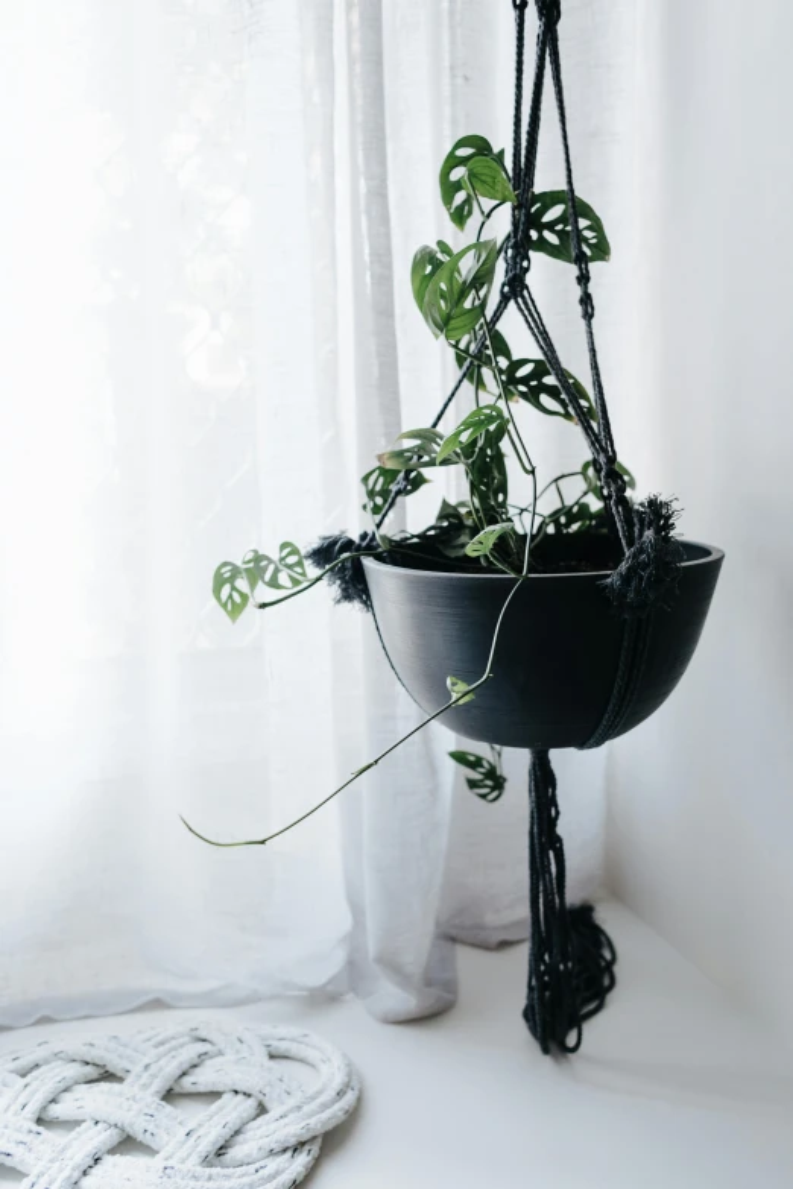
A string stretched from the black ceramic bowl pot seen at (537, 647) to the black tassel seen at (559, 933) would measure 0.40 metres.
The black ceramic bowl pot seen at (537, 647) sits 1.18 metres from the camera.
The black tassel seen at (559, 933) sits 1.45 metres from the camera.
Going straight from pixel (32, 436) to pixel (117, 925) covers 0.51 metres.
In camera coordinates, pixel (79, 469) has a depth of 1.49 metres.
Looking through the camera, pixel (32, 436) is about 1.47 metres away.
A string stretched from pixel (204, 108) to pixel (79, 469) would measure 0.37 metres.
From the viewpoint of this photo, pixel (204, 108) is 1.46 metres away.
